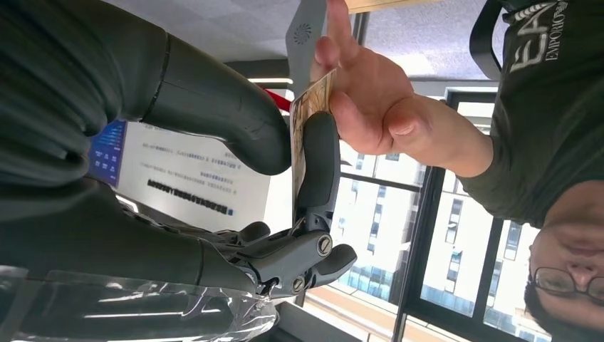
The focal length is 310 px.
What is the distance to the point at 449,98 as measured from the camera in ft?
9.96

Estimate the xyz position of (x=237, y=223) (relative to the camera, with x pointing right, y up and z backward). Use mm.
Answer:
(-590, -449, -2851)

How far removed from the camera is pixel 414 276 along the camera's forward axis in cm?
284.4

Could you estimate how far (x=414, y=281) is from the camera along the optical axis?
9.325 feet

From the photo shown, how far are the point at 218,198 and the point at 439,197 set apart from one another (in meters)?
2.10

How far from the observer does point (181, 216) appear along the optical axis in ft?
10.31

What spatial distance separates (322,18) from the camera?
4.034ft

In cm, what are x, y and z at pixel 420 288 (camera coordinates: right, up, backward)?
(111.9, -106.6, -285.6)

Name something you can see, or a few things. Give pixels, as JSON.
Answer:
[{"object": "tan card", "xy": [300, 121]}]

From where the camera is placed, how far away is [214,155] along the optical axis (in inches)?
117.22

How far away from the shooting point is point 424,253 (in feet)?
9.38

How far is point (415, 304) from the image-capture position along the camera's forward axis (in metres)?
2.84
